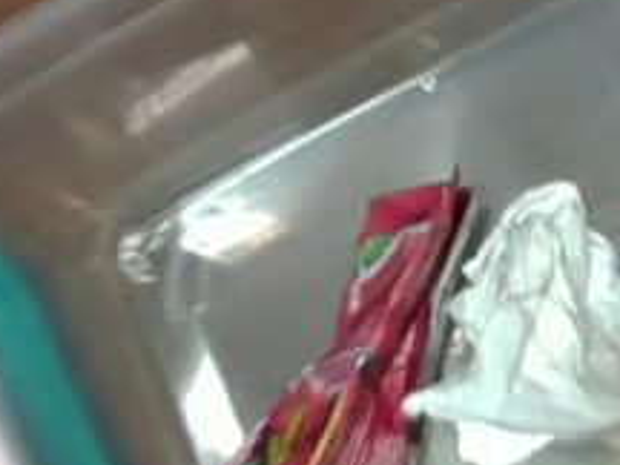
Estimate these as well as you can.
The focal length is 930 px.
In camera coordinates, pixel <67, 365> has a depth of 30cm.
Pixel <236, 216> has a depth from the camera of 30cm.
Depth-wise, pixel <325, 314> exceeds pixel <21, 58> by 7cm.
